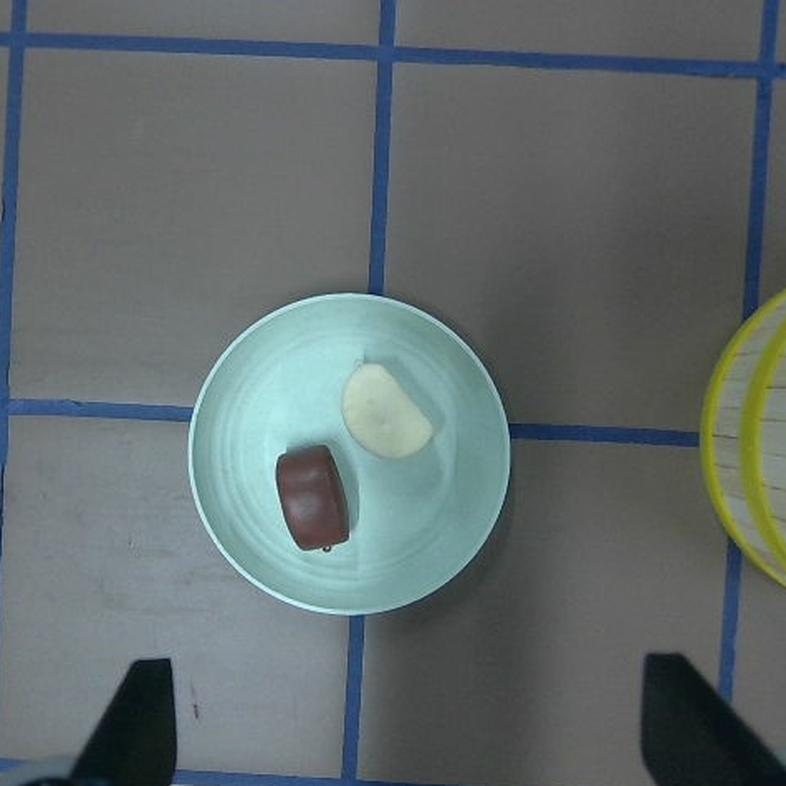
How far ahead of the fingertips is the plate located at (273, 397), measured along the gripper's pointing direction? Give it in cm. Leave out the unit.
34.3
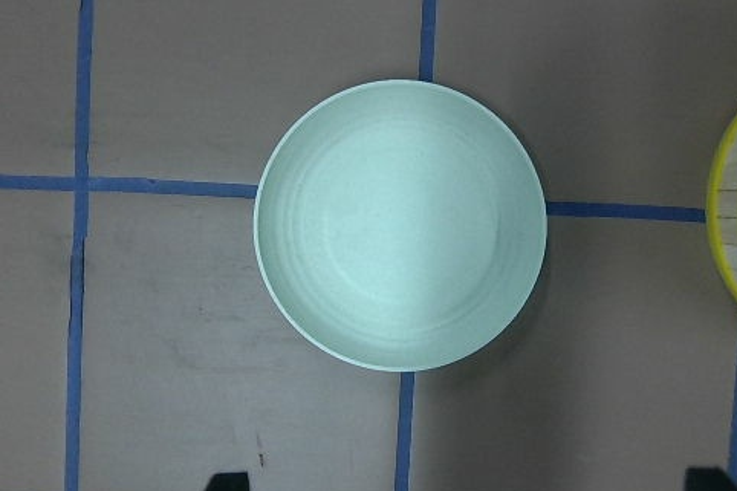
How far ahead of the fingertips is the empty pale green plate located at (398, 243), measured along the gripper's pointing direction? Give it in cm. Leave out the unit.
35.1
